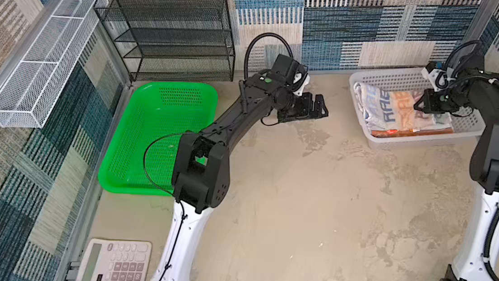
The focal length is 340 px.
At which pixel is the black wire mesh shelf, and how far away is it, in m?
(196, 41), 1.156 m
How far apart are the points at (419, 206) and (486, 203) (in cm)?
30.6
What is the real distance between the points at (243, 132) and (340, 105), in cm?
54.1
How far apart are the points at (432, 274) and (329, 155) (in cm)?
39.0
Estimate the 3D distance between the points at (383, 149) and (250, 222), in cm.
45.0
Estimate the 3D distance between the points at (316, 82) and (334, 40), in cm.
15.7
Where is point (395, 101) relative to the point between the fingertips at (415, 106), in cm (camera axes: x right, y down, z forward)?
-5.7, -1.7, 1.1
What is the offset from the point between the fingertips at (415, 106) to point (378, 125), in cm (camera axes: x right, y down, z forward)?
-12.5, 5.5, -4.5
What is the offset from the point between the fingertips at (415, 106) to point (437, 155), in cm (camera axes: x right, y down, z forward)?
5.7, 14.5, -2.1
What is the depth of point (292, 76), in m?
0.83
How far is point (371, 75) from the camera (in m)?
1.08
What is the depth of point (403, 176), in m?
0.97
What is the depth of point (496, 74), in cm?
78.5
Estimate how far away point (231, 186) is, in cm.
95.7
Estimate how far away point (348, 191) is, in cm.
94.6
